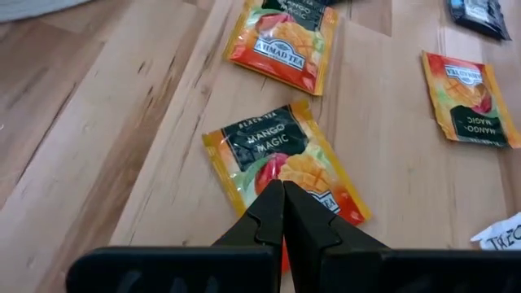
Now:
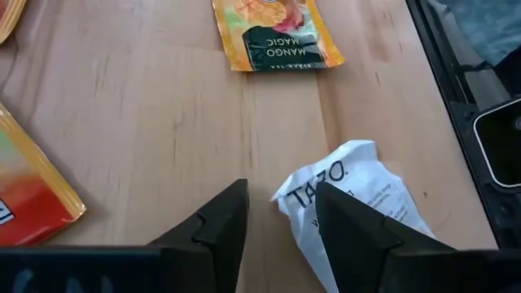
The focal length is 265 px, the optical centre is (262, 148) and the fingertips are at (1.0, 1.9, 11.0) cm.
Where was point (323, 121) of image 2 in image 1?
[503, 192]
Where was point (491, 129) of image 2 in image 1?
out of view
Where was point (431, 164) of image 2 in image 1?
out of view
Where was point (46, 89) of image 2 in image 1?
[338, 127]
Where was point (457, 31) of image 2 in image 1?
out of view
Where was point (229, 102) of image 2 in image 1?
[439, 160]
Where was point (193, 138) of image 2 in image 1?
[419, 181]
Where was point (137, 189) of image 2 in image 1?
[391, 209]
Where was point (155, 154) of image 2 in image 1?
[399, 187]
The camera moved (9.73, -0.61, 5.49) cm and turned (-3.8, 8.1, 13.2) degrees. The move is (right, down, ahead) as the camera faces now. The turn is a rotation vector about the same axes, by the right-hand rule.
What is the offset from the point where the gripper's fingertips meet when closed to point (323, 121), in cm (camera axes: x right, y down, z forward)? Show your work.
Same point in image 1: (503, 192)
Lens distortion: small
Corrected for the turn = (503, 192) rotated by (3.8, -8.1, -13.2) degrees = (443, 125)
Disparity in x = 443 − 323 = 120 px
Pixels from centre = 443 − 262 = 181 px
Depth = (focal length × move right − pixels from centre × move ahead) / disparity = (265 × 9.73 − 181 × 5.49) / 120 = (2578.45 − 993.69) / 120 = 1584.76 / 120 = 13.2 cm
Right of the camera = (x − centre x) × depth / focal length = (323 − 262) × 13.2 / 265 = 3.0 cm
Down from the camera = (y − centre y) × depth / focal length = (121 − 148) × 13.2 / 265 = -1.3 cm
From the fingertips = (right, down, depth) − fingertips = (3.0, -1.3, 13.2) − (1.0, 1.9, 11.0) = (2.0, -3.2, 2.2) cm
Would closing now pinch that exact spot? no
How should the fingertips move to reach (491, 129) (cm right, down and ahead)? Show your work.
Same point in image 1: out of view, so can't triangulate
Depth ≈ 15.2 cm
Right of the camera ≈ 13.4 cm
Down from the camera ≈ -1.1 cm
From the fingertips = (right, down, depth) − fingertips = (13.4, -1.1, 15.2) − (1.0, 1.9, 11.0) = (12.4, -3.0, 4.2) cm
Would closing now pinch that exact spot? no
